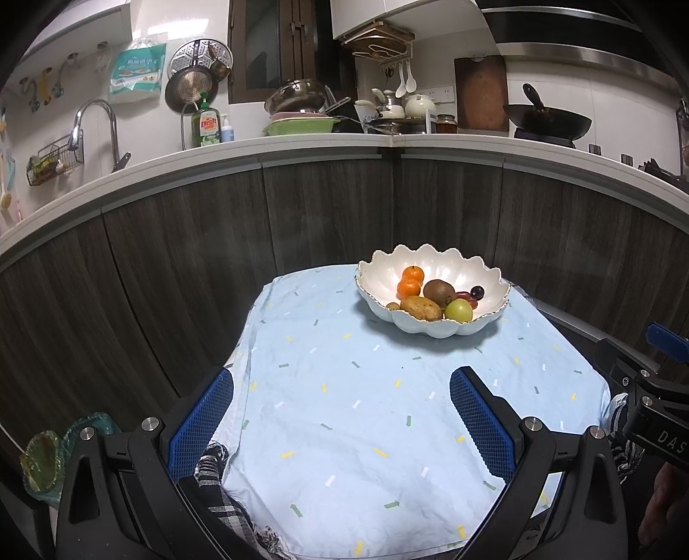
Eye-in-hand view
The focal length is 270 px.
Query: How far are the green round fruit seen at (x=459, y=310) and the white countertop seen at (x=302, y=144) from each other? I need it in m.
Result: 0.518 m.
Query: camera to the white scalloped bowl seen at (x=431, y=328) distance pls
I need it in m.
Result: 0.349 m.
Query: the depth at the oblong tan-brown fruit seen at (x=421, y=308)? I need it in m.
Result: 0.409 m.
